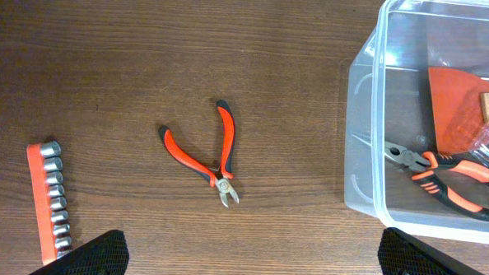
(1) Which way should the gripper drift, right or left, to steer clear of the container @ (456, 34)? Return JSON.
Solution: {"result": "left"}
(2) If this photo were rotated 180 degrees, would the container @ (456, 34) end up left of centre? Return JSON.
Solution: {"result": "yes"}
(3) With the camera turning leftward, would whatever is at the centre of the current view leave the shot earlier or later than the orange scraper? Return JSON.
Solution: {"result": "later"}
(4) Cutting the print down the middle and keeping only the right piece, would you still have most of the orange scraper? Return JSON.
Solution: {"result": "yes"}
